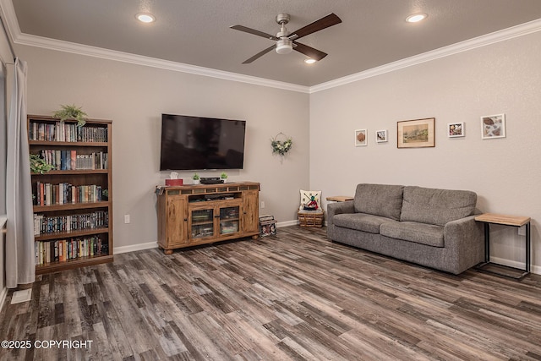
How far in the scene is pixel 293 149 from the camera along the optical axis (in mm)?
6133

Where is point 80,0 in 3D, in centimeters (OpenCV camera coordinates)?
(-174, -165, 288)

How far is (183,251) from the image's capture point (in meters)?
4.43

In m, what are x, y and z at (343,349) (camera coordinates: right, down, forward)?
(0.49, 1.13, 2.10)

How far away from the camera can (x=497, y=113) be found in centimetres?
374

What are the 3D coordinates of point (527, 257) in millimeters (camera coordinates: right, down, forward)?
(2802, 840, 3436)

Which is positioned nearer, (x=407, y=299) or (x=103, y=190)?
(x=407, y=299)

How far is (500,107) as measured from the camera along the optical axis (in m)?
3.72

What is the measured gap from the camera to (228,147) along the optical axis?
5133 mm

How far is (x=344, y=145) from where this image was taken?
18.6 ft

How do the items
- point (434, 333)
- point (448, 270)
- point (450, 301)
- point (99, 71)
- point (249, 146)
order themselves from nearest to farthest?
point (434, 333) → point (450, 301) → point (448, 270) → point (99, 71) → point (249, 146)

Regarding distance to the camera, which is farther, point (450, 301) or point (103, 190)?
point (103, 190)

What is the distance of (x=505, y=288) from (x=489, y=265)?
2.38 feet

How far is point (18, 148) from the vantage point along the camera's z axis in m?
3.04

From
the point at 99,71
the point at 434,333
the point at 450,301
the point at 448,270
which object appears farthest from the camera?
the point at 99,71

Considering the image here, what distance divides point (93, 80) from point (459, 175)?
4930 millimetres

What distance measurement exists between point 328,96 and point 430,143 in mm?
2182

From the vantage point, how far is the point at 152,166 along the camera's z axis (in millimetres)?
4566

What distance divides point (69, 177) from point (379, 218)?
4.09 metres

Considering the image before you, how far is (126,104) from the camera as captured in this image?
14.2 ft

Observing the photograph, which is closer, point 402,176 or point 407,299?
point 407,299

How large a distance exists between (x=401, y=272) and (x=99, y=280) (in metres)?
3.30

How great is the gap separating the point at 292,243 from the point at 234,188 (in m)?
1.23
